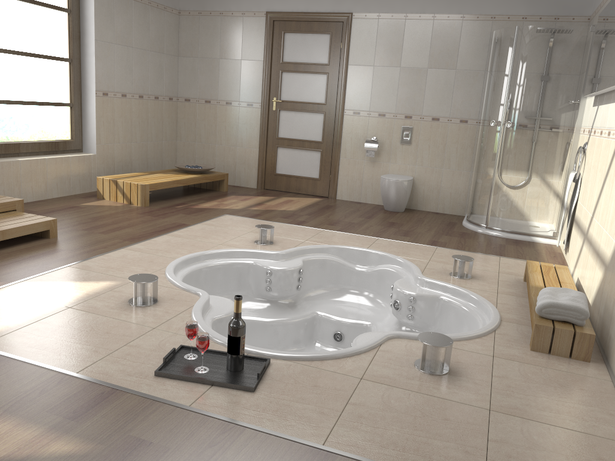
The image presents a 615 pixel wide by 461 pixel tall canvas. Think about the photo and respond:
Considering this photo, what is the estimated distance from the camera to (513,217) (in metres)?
4.99

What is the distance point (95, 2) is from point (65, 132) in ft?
4.46

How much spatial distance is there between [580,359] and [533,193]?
2706mm

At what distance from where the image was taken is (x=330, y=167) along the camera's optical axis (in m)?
6.45

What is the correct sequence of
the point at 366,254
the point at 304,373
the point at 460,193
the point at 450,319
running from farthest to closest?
the point at 460,193
the point at 366,254
the point at 450,319
the point at 304,373

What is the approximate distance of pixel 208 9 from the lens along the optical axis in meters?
6.61

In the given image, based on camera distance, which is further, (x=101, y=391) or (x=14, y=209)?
(x=14, y=209)

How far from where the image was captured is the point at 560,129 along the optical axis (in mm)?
4717

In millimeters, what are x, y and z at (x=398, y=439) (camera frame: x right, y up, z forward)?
(304, -699, 1778)

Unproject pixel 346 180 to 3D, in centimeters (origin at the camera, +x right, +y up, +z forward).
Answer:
(47, 60, 640)

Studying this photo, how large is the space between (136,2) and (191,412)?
544 centimetres

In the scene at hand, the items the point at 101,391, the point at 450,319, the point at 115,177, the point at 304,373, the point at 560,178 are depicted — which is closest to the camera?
the point at 101,391

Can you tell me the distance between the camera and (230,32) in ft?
21.5

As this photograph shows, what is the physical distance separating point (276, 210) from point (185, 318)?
2.96 meters

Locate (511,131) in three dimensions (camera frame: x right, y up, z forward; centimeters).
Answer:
(187, 91, 488)

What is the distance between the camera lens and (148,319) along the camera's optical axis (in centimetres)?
258

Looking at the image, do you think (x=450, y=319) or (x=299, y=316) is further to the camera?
(x=299, y=316)

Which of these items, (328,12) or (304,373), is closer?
(304,373)

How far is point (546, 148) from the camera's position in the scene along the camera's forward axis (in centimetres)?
479

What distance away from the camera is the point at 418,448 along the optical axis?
174 cm

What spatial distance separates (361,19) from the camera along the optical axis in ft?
19.6

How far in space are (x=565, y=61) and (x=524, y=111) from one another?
517 millimetres

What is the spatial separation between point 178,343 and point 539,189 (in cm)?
378
